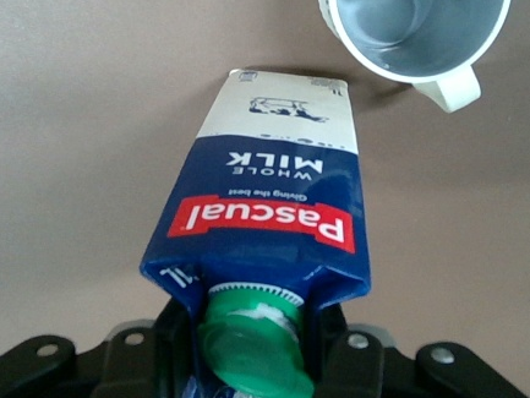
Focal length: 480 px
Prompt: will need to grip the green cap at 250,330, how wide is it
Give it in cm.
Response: The green cap at 250,330: about 2.6 centimeters.

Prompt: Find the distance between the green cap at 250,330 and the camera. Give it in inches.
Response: 4.8 inches, roughly.

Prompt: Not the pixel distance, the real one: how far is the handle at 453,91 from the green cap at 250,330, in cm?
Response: About 16.1 centimeters, straight-line.

